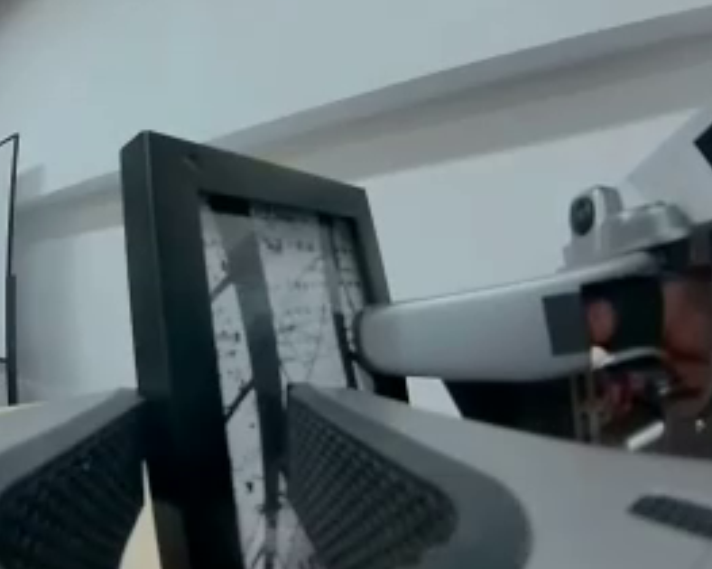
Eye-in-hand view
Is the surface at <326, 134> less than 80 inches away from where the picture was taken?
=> Yep
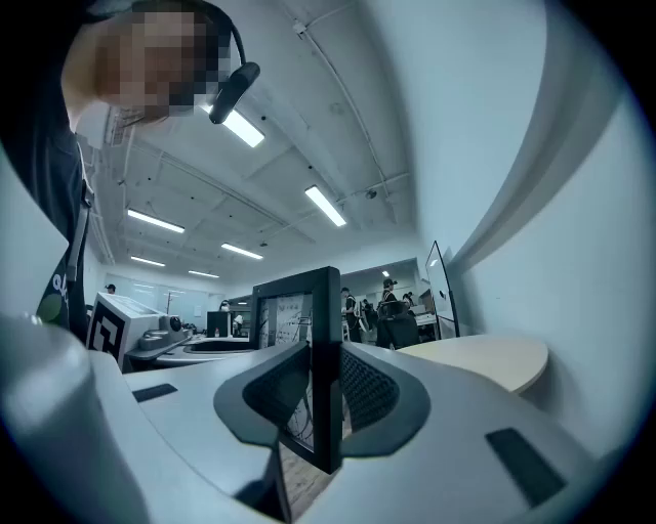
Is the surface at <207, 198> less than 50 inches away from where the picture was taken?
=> Nope
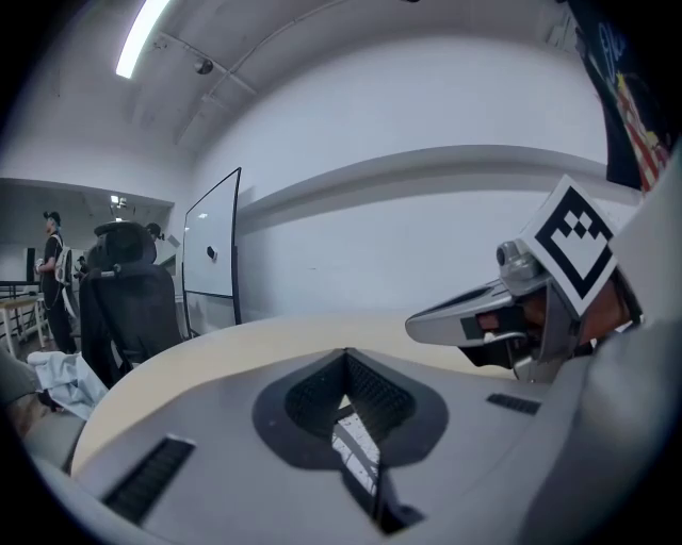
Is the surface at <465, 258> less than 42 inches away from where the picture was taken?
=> Yep
